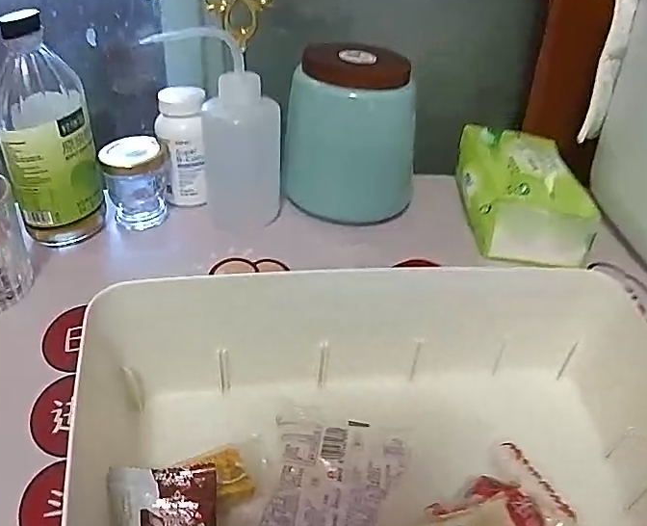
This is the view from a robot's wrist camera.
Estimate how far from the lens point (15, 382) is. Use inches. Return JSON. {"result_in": 13.8}
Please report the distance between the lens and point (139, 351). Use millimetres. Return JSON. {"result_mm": 323}
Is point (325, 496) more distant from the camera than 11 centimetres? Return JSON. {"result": true}
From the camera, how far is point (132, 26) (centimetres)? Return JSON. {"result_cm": 48.1}
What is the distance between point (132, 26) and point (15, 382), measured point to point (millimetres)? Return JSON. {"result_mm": 323}
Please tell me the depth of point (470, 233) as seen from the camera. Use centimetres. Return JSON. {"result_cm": 52.5}
